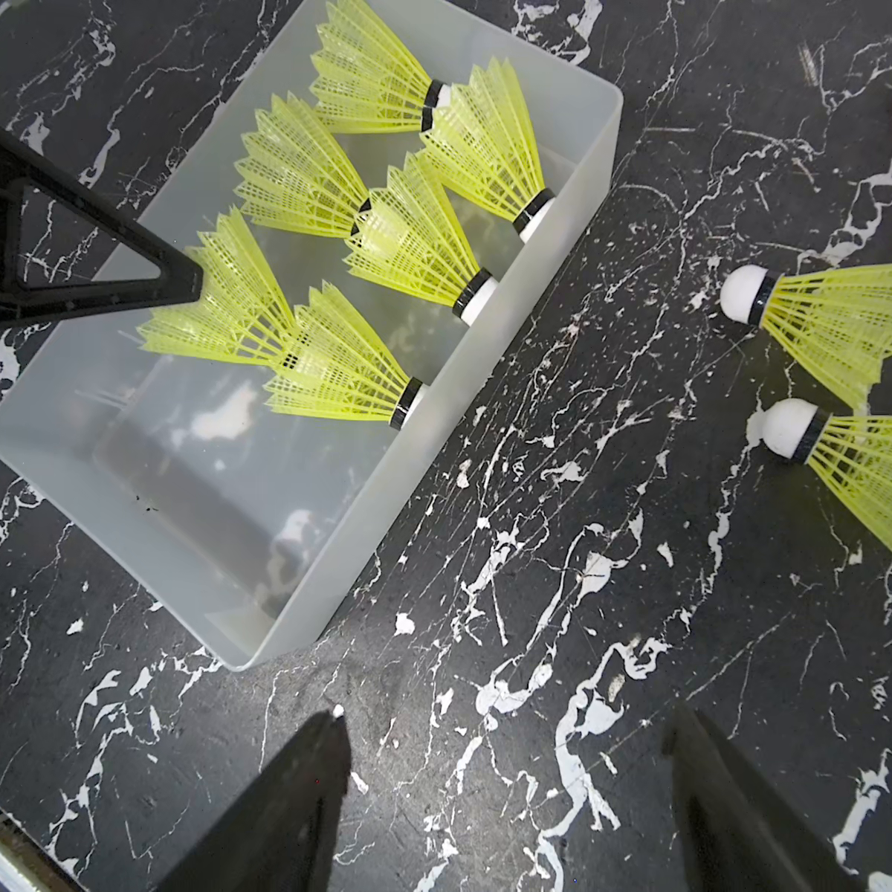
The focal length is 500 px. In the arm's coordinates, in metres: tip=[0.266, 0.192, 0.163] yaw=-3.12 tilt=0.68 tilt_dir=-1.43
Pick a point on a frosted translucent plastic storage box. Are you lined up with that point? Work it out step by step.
Frosted translucent plastic storage box: pixel (244, 506)
Spot straight below the gripper: (542, 634)
Gap right in the image ≈ -0.160 m
Gap up in the image ≈ 0.059 m
Image right, in the arm's axes = (cos(yaw), sin(yaw)) = (cos(-3.12), sin(-3.12)) = (-1.000, -0.022)
Image up, in the arm's axes = (-sin(yaw), cos(yaw)) = (0.022, -1.000)
Move = gap right × image right + gap up × image up = -0.160 × (-1.000, -0.022) + 0.059 × (0.022, -1.000) = (0.161, -0.055) m
Goal = tip + move = (0.266, 0.192) + (0.161, -0.055) = (0.427, 0.137) m
Distance to move = √(0.161² + (-0.055)²) = 0.170 m
Lined up (within 0.02 m)? 0.170 ≥ 0.02, so no
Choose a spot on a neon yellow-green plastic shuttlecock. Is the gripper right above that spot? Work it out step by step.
Neon yellow-green plastic shuttlecock: pixel (303, 190)
Spot straight below the gripper: (542, 634)
Gap right in the image ≈ -0.114 m
Gap up in the image ≈ 0.200 m
Image right, in the arm's axes = (cos(yaw), sin(yaw)) = (cos(-3.12), sin(-3.12)) = (-1.000, -0.022)
Image up, in the arm's axes = (-sin(yaw), cos(yaw)) = (0.022, -1.000)
Move = gap right × image right + gap up × image up = -0.114 × (-1.000, -0.022) + 0.200 × (0.022, -1.000) = (0.118, -0.197) m
Goal = tip + move = (0.266, 0.192) + (0.118, -0.197) = (0.384, -0.005) m
Distance to move = √(0.118² + (-0.197)²) = 0.230 m
Lined up (within 0.02 m)? 0.230 ≥ 0.02, so no
